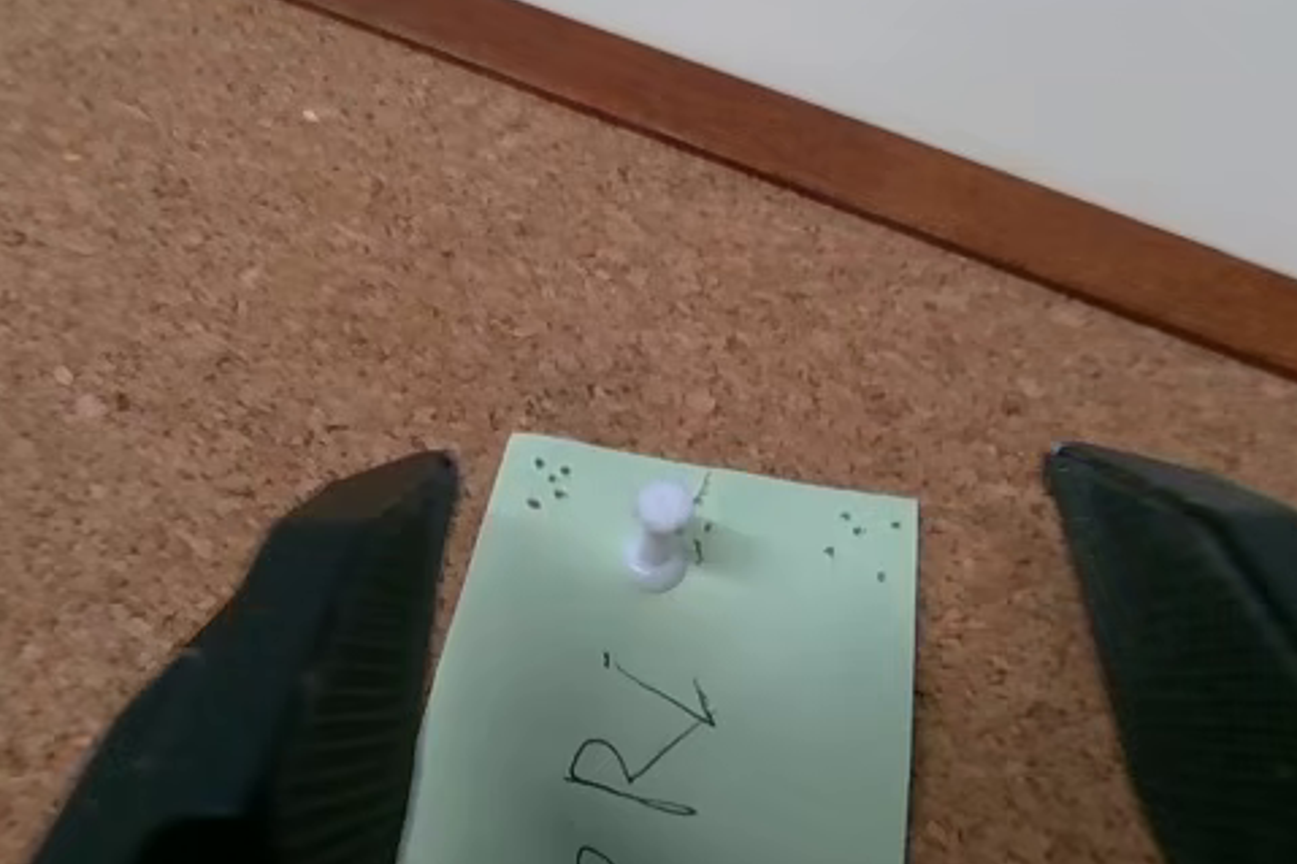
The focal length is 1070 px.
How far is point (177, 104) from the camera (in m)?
0.164
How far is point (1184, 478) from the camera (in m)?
0.092
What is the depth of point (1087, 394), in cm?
13.9
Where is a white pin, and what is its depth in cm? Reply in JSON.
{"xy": [664, 502], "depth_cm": 12.1}
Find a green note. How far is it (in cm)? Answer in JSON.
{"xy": [656, 840], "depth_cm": 10.5}
